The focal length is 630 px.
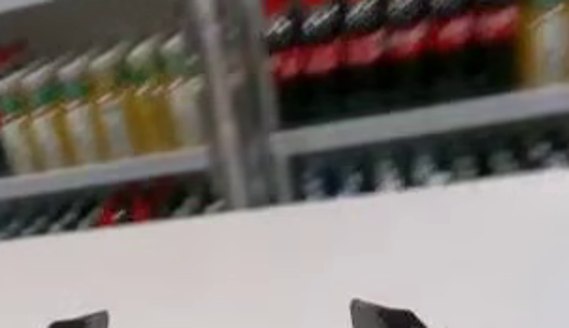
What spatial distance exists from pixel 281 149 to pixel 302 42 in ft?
0.62

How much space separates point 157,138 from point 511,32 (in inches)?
25.11

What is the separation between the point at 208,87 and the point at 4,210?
74.2cm

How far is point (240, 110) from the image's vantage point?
3.449 feet

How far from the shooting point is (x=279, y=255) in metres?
0.51

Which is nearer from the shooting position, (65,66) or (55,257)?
(55,257)

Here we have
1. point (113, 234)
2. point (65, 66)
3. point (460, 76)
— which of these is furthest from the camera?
point (65, 66)

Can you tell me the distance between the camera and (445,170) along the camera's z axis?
1213 millimetres

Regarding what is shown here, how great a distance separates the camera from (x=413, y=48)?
3.532 ft

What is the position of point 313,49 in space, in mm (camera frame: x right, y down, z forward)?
(47, -195, 1097)

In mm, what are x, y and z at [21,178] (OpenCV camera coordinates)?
(-525, 28, 1195)

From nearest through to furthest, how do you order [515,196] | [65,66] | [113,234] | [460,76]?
[515,196], [113,234], [460,76], [65,66]

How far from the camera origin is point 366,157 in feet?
4.30

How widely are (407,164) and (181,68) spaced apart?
47.4 centimetres

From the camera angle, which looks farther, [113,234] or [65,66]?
[65,66]

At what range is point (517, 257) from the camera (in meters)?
0.45

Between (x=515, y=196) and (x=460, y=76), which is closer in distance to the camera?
(x=515, y=196)

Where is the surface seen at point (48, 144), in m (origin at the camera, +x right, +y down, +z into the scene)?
(-0.468, -0.039, 1.191)

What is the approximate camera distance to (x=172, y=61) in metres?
1.13

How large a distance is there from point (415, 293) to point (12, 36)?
1355 millimetres

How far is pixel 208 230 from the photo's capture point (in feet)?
1.93

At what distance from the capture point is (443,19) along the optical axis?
1.06 meters

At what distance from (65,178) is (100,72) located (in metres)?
0.22
